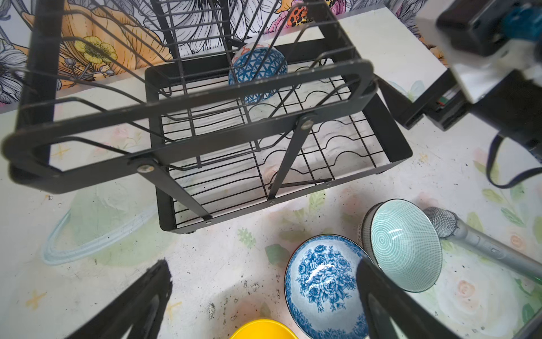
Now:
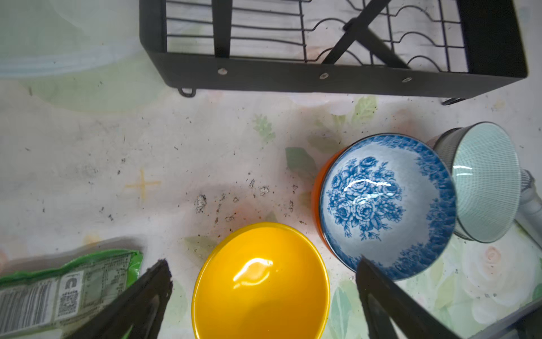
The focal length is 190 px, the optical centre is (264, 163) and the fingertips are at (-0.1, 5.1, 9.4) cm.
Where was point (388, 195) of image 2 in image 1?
[342, 268]
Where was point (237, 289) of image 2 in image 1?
out of view
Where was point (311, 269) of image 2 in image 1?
out of view
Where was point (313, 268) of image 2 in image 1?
out of view
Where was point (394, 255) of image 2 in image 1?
[354, 320]
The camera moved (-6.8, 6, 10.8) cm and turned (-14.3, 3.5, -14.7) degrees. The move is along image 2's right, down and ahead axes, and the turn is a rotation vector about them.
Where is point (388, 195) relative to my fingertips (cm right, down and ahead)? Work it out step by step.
In image 1: (342, 268)
Lens distortion: small
With the camera's turn undone = (342, 268) rotated by (14.3, -3.5, 14.7) degrees = (302, 224)
Parallax in x = 302 - 388 = -86 px
Pixels from centre = 302 - 264 = 38 px
Depth = (focal length * move right - pixels from centre * move ahead) / parallax = (190 * (-6.8) - 38 * 10.8) / (-86) = (-1292 - 410.4) / (-86) = -1702.4 / (-86) = 19.8 cm
Right of the camera ~ 12.9 cm
Down from the camera ~ 3.1 cm
From the fingertips = (right, down, depth) - fingertips = (12.9, 3.1, 19.8) - (-0.1, 5.1, 9.4) = (13.0, -2.0, 10.4) cm
Is that point where the fingertips would close? no
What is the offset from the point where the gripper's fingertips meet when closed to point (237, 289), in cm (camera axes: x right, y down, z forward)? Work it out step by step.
In image 1: out of view, so can't triangulate
Depth ~ 18.5 cm
Right of the camera ~ -2.6 cm
Down from the camera ~ 11.4 cm
From the fingertips = (right, down, depth) - fingertips = (-2.6, 11.4, 18.5) - (-0.1, 5.1, 9.4) = (-2.5, 6.3, 9.1) cm
Is that point where the fingertips would close? no
